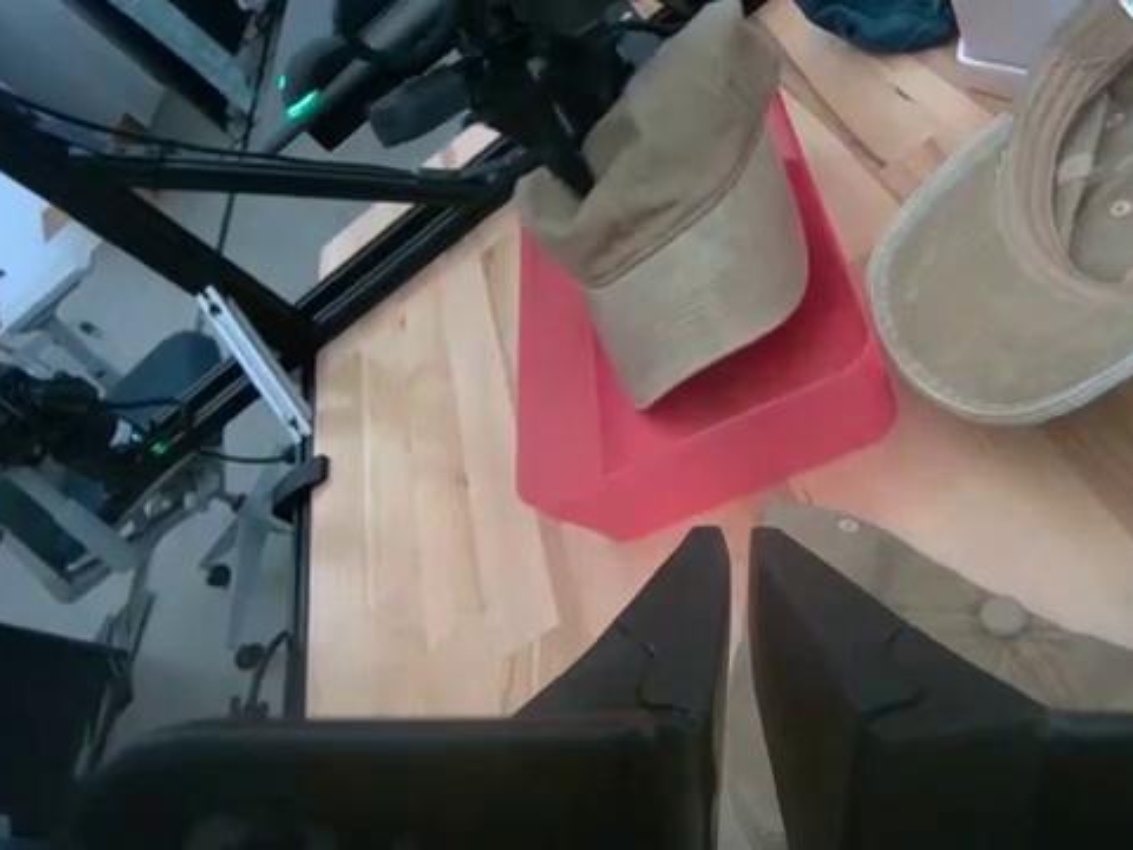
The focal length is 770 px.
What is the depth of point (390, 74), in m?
0.915
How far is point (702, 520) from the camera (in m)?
0.398
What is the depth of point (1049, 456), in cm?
32.4
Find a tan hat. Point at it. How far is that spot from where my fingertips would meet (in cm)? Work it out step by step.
Where the fingertips would meet: at (741, 561), depth ≈ 10.9 cm
Tan hat: at (680, 251), depth ≈ 37.2 cm
Ahead = object depth - fingertip depth = 37.2 - 10.9 = 26.3 cm
Right of the fingertips ≈ -0.4 cm
Down from the fingertips ≈ -10.5 cm
Distance = √(ahead² + right² + down²) = √(26.3² + (-0.4)² + (-10.5)²) = 28.3 cm
